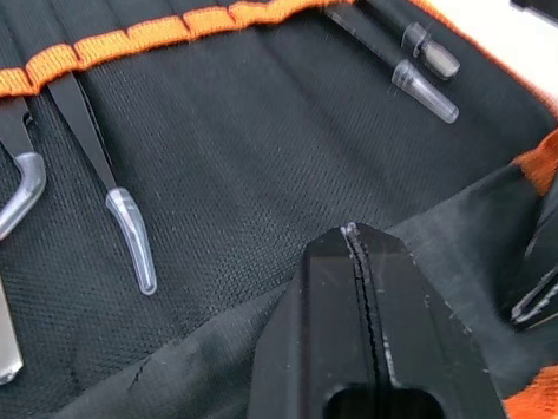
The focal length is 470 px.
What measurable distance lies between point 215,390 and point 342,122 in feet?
0.256

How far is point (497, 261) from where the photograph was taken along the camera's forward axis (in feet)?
0.336

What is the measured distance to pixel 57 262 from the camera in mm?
101

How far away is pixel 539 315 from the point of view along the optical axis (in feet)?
0.309

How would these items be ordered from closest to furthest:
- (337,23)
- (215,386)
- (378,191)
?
1. (215,386)
2. (378,191)
3. (337,23)

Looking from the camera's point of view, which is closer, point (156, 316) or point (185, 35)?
point (156, 316)

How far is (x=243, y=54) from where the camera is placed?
14.1 cm

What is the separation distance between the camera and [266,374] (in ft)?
0.202

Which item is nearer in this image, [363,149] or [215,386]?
[215,386]

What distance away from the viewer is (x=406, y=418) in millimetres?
57

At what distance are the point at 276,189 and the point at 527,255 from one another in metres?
0.058

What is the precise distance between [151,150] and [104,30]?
0.051m

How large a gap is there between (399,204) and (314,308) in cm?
5.4

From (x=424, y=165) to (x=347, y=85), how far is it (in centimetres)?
3.7

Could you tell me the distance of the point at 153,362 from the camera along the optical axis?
8.7cm

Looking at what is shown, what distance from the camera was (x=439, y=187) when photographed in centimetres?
11.6

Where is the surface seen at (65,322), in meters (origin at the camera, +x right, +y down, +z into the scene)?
(-0.041, 0.022, 0.093)

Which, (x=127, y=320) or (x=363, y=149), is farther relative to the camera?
(x=363, y=149)

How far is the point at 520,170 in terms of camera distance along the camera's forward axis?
0.121 metres

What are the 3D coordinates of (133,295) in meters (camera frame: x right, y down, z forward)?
(-0.029, 0.017, 0.096)

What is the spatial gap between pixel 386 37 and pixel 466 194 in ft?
0.220

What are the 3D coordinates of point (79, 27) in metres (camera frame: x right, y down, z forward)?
(-0.060, -0.055, 0.143)

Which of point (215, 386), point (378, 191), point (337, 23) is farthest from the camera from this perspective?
point (337, 23)
